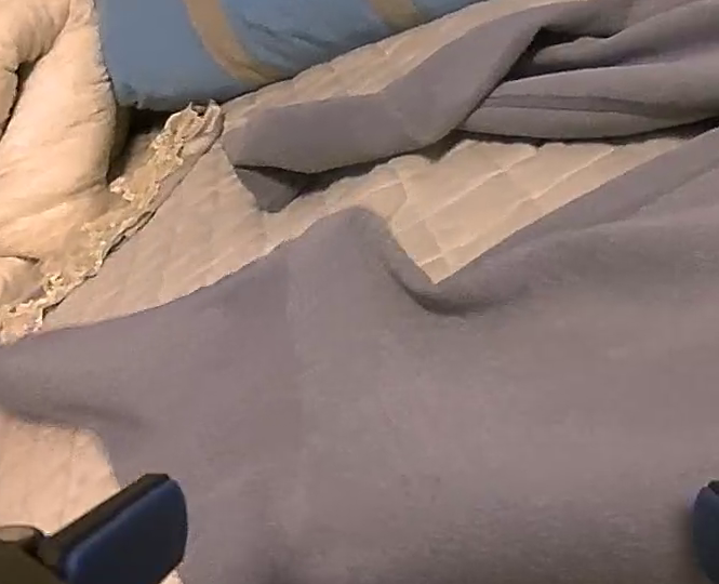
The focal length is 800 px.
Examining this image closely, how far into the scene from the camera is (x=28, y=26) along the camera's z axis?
2.675 ft

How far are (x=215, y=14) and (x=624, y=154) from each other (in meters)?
0.57

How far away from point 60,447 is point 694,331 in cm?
35.7

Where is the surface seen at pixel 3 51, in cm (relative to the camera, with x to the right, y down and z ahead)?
(-39.6, -26.1, 79.6)

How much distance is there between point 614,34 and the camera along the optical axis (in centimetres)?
38.5

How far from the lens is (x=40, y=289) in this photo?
712mm

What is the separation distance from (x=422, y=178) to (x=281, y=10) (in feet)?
1.30

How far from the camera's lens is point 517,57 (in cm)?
39.4

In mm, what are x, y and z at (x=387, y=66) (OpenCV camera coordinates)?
(21, -186, 646)

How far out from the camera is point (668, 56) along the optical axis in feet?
1.12

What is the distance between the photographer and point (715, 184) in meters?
0.23

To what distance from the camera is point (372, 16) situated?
68.9 cm

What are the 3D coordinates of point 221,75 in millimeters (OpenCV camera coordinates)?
(-149, -228, 821)

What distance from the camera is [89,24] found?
2.829 feet

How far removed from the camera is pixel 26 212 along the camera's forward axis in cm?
81.6

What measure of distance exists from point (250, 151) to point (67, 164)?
414 mm
